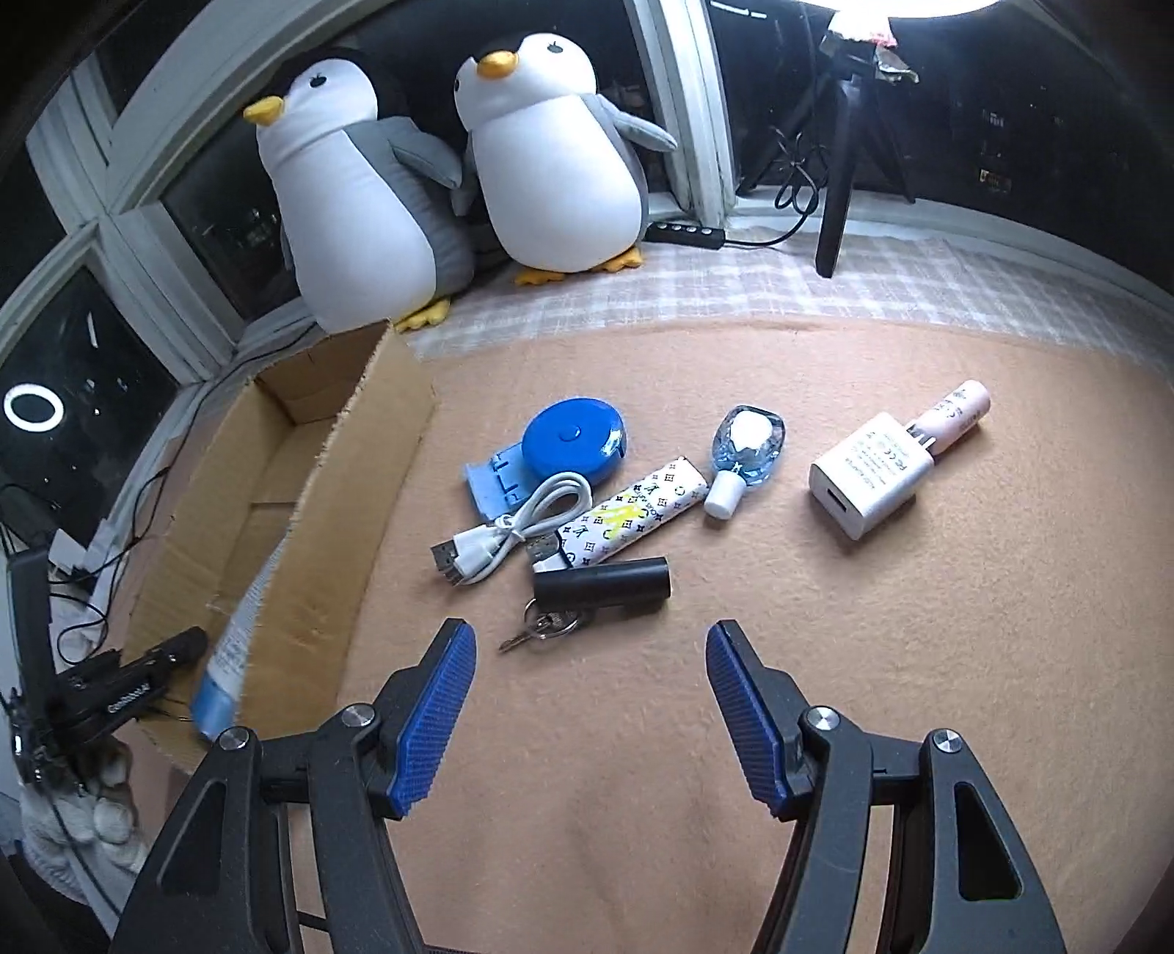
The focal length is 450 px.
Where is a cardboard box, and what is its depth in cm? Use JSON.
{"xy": [348, 435], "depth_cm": 19.3}
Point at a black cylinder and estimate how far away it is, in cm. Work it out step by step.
Location: (633, 581)
Endpoints: (533, 594), (669, 578)
Apparent size = sqrt((669 - 533)**2 + (594 - 578)**2) = 137 px
True size ~ 5.2 cm
Distance from the camera = focal length * true size / apparent size = 450 * 5.2 / 137 = 17.1 cm
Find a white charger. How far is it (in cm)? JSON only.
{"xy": [870, 472], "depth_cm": 15.7}
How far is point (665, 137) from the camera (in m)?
0.238
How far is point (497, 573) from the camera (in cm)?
20.2
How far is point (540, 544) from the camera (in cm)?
19.3
